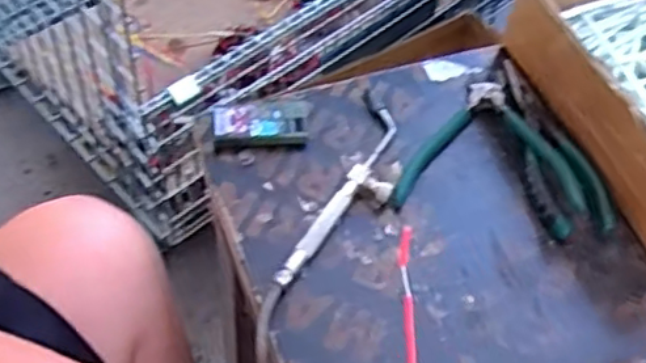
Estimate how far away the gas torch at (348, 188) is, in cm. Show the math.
Opposite edges: (376, 98), (284, 288)
Real size ~ 14.7 cm
Apparent size = sqrt((376 - 284)**2 + (288 - 98)**2) = 211 px
Focal length ~ 750 px
Distance from the camera = focal length * real size / apparent size = 750 * 14.7 / 211 = 52.3 cm
